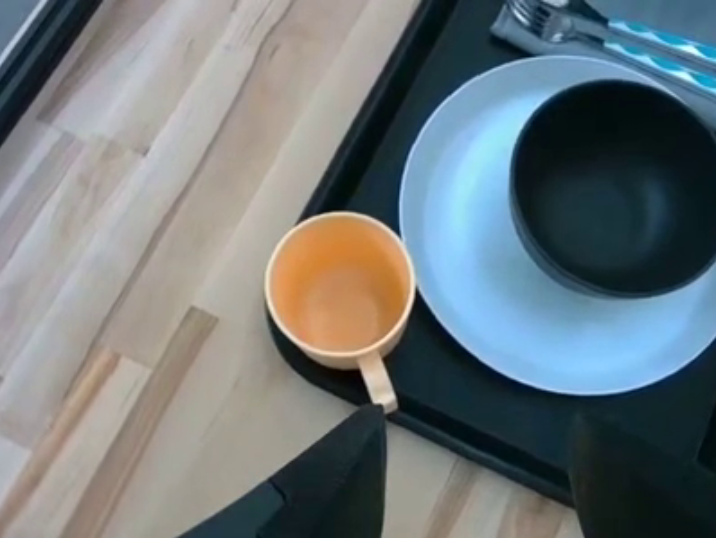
the cup at pixel (340, 290) side relative to gripper (left/right) = left
fingertips to the cup at pixel (340, 290) along approach axis (mm) = 295
